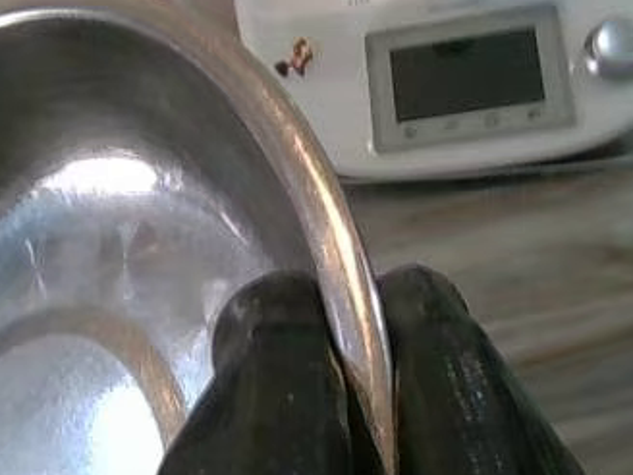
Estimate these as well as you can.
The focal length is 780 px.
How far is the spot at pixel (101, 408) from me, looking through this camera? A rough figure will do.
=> That's 14cm.
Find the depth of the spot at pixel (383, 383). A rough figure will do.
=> I'd estimate 7cm.
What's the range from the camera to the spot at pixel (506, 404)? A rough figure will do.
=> Looks like 7cm.
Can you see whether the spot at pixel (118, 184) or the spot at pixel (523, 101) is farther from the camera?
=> The more distant is the spot at pixel (523, 101).
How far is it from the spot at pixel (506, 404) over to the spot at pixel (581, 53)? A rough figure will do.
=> roughly 41cm
